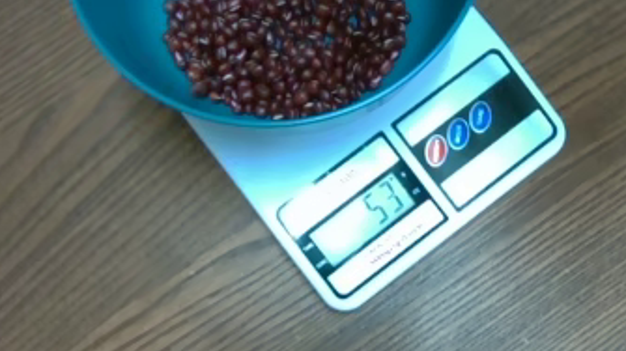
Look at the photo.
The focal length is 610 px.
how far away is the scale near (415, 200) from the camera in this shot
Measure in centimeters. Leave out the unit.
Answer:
30.1
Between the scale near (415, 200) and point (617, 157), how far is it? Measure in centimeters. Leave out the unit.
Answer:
11.4
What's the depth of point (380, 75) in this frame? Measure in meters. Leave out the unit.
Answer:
0.287
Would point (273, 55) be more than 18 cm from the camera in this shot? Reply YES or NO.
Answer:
YES.
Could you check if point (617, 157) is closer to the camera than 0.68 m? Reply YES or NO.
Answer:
YES.
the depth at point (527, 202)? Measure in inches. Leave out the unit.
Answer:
12.3
